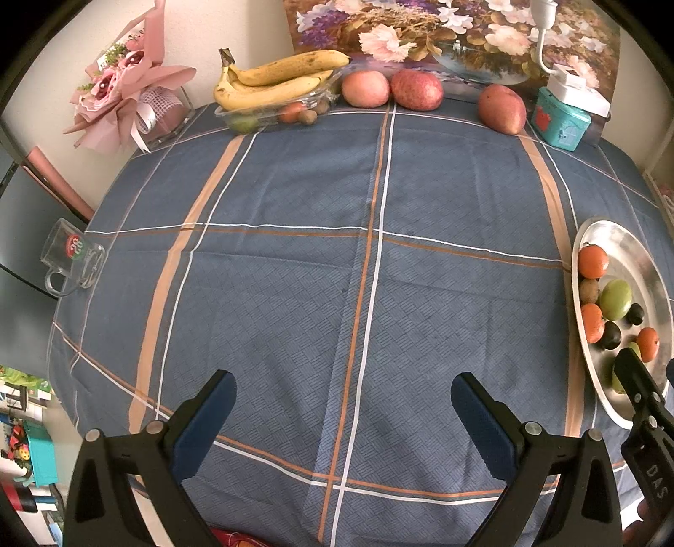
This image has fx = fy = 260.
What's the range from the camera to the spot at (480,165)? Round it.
25 cm
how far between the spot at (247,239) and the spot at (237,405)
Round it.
16 cm
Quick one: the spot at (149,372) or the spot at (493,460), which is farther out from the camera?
the spot at (149,372)
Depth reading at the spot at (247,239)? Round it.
25 cm
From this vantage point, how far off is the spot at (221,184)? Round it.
30 cm
